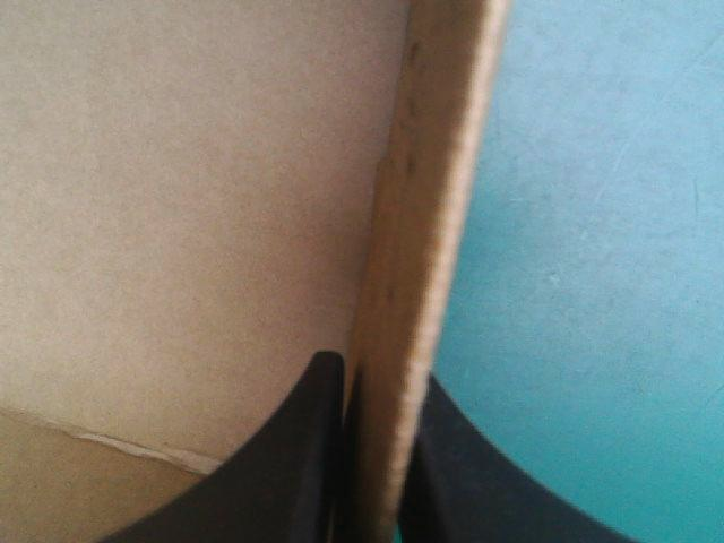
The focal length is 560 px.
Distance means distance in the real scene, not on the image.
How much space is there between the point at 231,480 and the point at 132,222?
0.12 m

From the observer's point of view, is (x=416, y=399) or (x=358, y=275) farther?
(x=358, y=275)

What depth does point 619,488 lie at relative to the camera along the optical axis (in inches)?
7.57

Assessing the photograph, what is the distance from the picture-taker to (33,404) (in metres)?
0.20

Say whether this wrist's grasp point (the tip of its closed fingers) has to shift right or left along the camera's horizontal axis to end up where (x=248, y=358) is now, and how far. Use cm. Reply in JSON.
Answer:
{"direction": "left", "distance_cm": 3.8}

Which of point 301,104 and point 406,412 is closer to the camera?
point 406,412

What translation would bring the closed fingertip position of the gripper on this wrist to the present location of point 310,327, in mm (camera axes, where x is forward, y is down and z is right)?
(57, -6, -17)

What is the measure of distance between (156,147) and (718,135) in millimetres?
163

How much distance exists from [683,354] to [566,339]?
0.04 metres

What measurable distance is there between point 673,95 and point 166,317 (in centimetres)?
16.7

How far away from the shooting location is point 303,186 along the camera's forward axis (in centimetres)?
16.8

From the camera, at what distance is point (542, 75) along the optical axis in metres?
0.16

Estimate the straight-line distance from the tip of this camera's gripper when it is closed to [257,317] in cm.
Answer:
6.8

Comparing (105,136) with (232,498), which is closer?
(232,498)

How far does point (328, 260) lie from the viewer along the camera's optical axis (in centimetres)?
17.3

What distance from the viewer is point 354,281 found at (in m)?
0.17

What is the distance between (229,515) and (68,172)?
0.14 m

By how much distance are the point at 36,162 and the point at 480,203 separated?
0.14m

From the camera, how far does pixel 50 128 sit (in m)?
0.17

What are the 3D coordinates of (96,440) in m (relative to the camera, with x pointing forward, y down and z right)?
(0.196, 0.068, -0.092)

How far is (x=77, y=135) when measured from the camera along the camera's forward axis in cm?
16.9

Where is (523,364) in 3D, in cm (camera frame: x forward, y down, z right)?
(18.4, 3.9, 5.3)

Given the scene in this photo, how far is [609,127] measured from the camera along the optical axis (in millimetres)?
163

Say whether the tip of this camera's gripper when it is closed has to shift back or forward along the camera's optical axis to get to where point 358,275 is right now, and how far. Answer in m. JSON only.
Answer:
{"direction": "forward", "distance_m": 0.051}

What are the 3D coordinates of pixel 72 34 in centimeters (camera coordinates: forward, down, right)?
(16.1, -6.0, -8.2)
